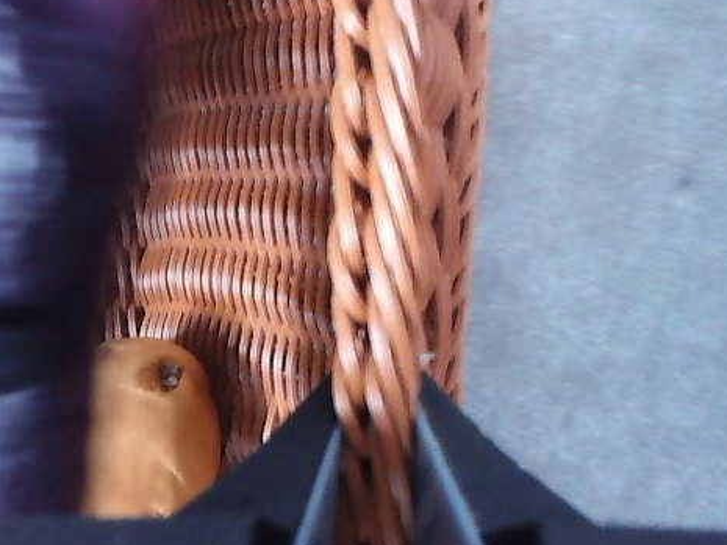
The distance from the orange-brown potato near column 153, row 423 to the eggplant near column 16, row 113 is 0.094 m.
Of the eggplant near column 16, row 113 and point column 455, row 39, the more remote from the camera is the eggplant near column 16, row 113.
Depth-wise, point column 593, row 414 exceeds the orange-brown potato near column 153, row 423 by 0.046 m.
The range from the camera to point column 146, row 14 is 0.235 m.
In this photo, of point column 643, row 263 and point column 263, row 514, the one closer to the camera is point column 263, row 514.
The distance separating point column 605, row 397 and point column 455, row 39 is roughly 0.149 m.
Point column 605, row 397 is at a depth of 0.243 m.
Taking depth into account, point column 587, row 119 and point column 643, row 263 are 0.057 m apart.
